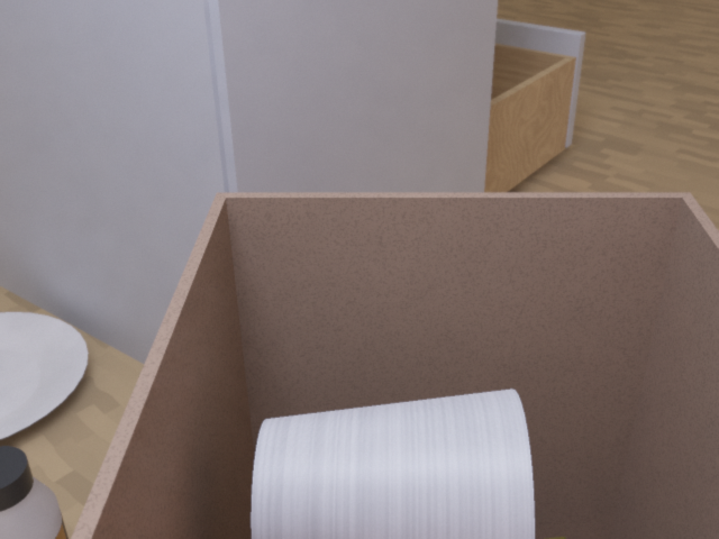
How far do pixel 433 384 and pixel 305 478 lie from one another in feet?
0.447

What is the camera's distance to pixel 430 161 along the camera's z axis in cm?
62.4

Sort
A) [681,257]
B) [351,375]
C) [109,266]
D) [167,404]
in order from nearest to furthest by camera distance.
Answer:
1. [167,404]
2. [681,257]
3. [351,375]
4. [109,266]

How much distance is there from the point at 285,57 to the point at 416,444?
26.6 cm

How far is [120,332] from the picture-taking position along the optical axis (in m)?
0.604

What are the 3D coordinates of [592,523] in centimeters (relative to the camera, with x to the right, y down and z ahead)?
(12.6, 13.7, 43.6)

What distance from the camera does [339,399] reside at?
1.301 feet

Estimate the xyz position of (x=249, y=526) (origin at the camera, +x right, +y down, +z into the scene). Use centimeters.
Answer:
(-5.5, 12.9, 40.5)

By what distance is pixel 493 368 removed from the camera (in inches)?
15.11

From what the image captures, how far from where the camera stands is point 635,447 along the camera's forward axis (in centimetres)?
39.7

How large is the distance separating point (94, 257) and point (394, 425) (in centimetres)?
37.1

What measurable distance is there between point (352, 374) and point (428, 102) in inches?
10.83

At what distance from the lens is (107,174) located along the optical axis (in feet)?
1.719

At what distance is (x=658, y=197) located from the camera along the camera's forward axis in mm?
336

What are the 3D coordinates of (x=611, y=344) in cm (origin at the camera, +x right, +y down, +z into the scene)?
(11.7, 3.5, 37.4)

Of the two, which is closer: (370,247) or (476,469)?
(476,469)

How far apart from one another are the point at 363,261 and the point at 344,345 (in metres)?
0.047

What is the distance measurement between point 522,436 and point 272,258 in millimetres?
144

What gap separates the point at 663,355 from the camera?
357 millimetres

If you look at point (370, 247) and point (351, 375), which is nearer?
point (370, 247)

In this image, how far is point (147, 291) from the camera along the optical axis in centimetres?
55.5

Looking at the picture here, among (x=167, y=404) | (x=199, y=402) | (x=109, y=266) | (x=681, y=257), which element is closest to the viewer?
(x=167, y=404)
